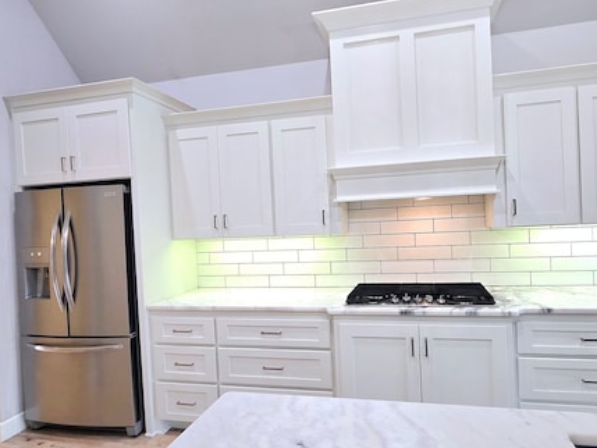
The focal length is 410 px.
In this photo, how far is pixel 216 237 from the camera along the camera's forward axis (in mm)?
2972

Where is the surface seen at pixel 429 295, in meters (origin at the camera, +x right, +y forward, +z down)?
(0.81, 2.41, 0.44)

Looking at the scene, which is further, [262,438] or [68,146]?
[68,146]

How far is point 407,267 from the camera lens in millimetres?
2893

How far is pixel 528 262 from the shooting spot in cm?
266

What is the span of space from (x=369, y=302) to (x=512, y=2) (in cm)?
215

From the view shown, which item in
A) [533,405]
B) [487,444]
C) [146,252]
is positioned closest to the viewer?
[487,444]

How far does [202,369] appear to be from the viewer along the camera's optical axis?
273 cm

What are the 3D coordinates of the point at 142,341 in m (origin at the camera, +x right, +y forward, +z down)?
(-1.02, 2.81, 0.78)

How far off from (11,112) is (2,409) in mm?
2035

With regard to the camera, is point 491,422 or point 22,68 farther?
point 22,68

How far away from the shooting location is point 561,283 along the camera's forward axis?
8.51 feet

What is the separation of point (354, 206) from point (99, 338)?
76.4 inches

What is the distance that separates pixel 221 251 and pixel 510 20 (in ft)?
8.73

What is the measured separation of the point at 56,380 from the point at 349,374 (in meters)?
2.00

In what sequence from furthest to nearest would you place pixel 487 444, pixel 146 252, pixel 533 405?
pixel 146 252
pixel 533 405
pixel 487 444

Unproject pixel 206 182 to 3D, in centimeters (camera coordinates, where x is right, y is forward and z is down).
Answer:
(-64, 299, -29)

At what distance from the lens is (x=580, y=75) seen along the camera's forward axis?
2239mm

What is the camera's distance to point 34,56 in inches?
129

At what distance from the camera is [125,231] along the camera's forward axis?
9.13 feet

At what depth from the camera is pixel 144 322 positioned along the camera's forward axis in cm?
280

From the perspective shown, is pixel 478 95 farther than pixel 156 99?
No

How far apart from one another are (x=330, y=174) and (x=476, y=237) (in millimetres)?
1117
